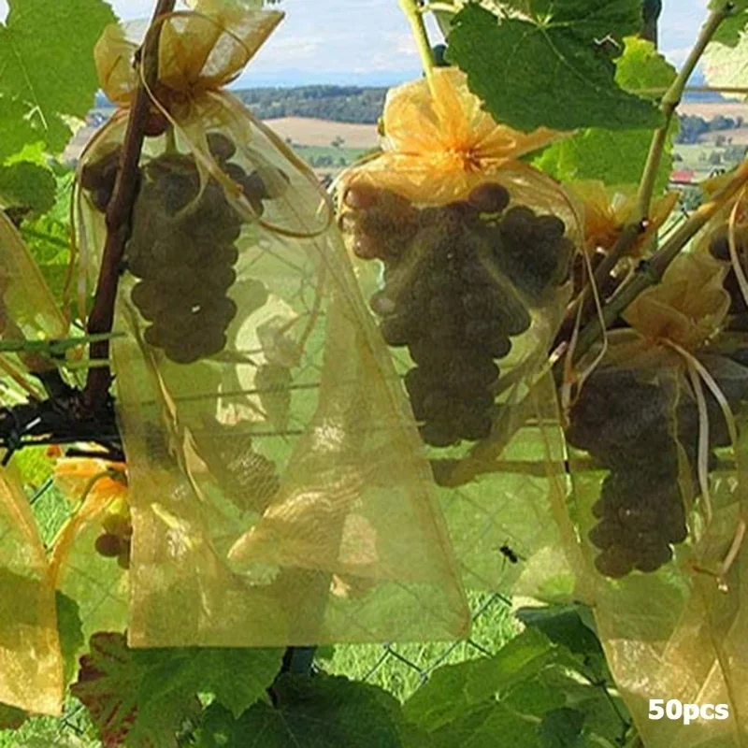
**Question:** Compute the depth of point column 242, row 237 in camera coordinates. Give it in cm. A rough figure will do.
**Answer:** 101

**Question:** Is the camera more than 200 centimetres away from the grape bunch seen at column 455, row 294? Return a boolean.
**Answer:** false

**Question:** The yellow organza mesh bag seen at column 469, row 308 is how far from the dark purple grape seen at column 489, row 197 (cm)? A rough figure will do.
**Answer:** 5

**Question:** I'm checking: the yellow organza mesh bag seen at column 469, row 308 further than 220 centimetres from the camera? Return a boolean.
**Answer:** false

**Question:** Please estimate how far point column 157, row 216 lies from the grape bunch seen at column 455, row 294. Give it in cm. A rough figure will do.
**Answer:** 14

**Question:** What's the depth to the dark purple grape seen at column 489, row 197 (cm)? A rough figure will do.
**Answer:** 101

